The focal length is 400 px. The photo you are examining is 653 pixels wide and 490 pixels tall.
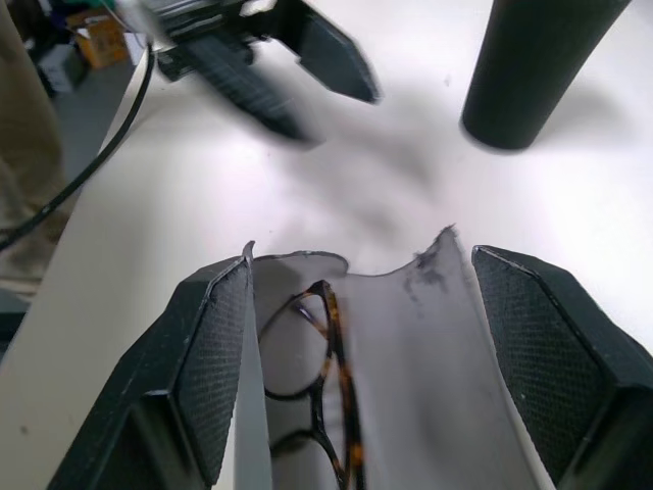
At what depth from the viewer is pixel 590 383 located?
0.060 metres

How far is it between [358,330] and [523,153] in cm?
20.9

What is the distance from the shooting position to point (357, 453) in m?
0.178

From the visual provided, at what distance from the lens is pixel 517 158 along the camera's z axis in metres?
0.312

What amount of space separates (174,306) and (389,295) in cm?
17.2

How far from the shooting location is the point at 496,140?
30.5cm

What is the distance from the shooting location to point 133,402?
5.6 centimetres

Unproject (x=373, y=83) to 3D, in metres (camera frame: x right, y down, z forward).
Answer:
(0.025, -0.077, 0.191)

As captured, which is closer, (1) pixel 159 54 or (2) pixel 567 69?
(1) pixel 159 54

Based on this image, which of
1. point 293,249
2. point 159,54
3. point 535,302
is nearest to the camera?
point 535,302

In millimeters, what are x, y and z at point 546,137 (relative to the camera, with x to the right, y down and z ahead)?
(187, -89, 330)

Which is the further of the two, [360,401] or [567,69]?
[567,69]

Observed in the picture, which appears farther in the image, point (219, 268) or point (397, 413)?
point (397, 413)

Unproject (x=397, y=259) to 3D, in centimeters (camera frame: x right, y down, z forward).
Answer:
(4.7, 0.9, 24.6)

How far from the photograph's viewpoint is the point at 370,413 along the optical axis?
18.9 centimetres

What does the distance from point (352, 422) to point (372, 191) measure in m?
0.154

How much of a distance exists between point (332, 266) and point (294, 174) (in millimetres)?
84

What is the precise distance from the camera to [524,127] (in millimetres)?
297

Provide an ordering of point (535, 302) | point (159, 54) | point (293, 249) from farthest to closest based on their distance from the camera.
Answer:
1. point (293, 249)
2. point (159, 54)
3. point (535, 302)

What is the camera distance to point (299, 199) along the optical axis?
273 mm

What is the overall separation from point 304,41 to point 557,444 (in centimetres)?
19.8

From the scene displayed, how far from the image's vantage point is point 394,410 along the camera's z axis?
18.9cm

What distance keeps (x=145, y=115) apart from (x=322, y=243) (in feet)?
0.614
